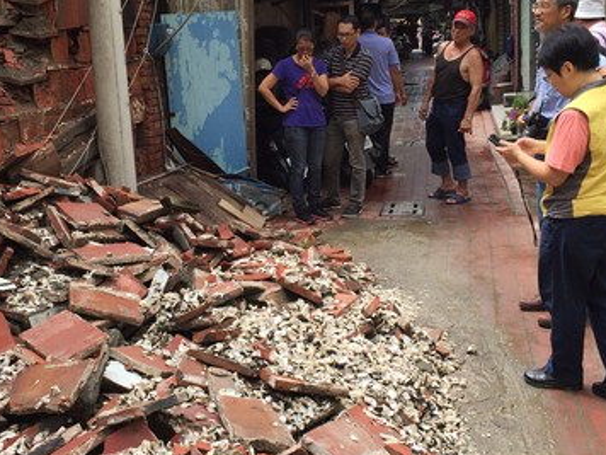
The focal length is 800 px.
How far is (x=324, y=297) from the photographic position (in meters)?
5.13

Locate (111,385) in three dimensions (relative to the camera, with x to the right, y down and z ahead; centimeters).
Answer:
(-84, 69, 348)

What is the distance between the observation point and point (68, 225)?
5.12 m

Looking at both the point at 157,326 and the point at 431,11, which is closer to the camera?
the point at 157,326

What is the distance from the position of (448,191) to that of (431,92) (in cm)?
112

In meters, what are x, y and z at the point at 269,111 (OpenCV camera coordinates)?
(-0.39, -1.35, 9.30)

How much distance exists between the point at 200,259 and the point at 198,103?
3236 millimetres

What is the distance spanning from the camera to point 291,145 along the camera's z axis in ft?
25.0

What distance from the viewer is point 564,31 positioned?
377 cm

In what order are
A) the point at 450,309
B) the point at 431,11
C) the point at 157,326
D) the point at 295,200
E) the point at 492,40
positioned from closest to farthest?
the point at 157,326
the point at 450,309
the point at 295,200
the point at 492,40
the point at 431,11

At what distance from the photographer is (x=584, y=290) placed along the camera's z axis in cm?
401

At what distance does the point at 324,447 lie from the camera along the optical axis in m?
3.17

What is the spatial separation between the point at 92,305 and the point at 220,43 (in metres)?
4.79

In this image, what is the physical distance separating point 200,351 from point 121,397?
1.96 feet

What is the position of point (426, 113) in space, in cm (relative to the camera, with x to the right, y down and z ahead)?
(127, -118, 826)

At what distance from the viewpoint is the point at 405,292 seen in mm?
5863

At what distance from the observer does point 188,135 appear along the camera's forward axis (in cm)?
821

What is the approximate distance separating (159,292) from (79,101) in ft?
8.82

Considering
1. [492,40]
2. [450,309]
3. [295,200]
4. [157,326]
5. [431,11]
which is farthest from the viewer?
[431,11]

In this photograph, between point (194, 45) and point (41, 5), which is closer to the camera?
point (41, 5)

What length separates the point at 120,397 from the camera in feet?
11.1

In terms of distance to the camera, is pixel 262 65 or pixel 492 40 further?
pixel 492 40

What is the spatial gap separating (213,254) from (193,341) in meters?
1.48
